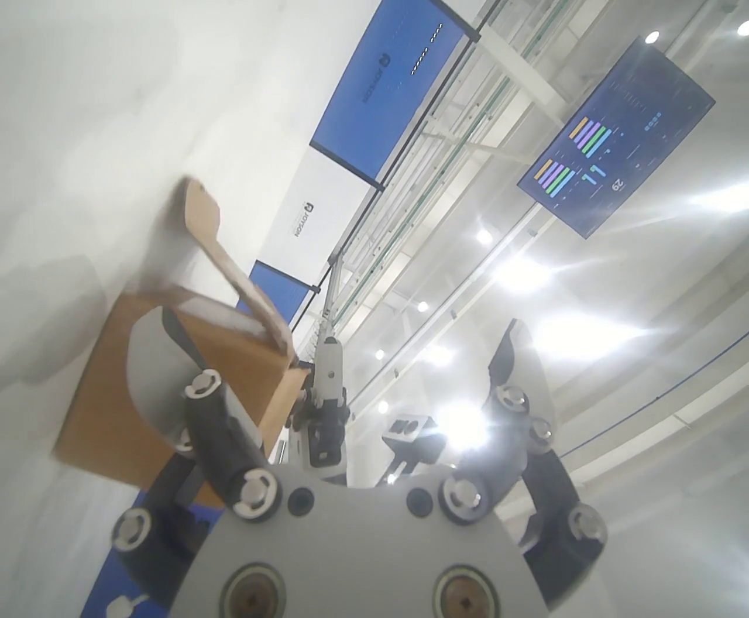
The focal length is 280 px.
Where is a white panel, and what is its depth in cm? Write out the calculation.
Position in the image: (316, 205)
Edges: (284, 272), (340, 166)
Size in pixels = √((340 - 284)² + (272 - 166)²) = 120 px
True size ≈ 138.7 cm
Depth = focal length · true size / size in pixels = 280 · 138.7 / 120 = 323.6 cm
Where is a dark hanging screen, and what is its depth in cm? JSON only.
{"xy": [614, 135], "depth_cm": 242.2}
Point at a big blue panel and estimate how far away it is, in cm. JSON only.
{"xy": [392, 88], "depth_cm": 251.9}
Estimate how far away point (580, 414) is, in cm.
407.6
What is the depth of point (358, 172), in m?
2.891
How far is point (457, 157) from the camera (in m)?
4.418
